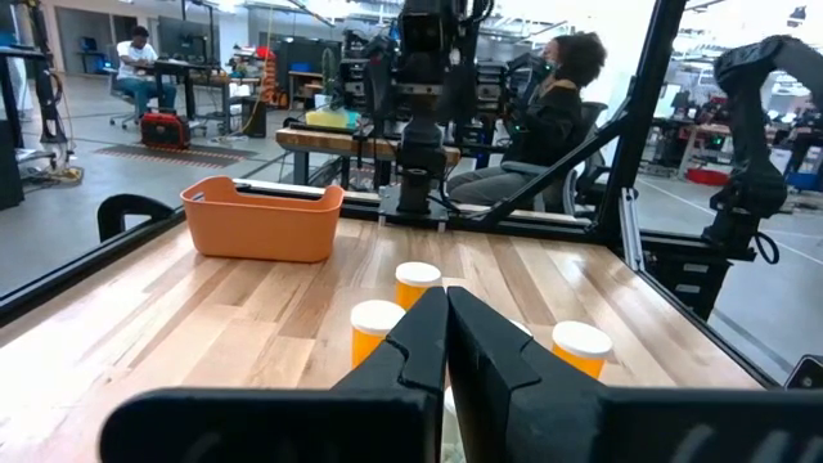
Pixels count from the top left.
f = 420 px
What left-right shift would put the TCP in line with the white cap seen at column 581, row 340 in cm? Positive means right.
12.2

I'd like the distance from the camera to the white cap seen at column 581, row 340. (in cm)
33.0

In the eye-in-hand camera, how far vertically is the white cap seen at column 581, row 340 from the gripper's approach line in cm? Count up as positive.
-13.6

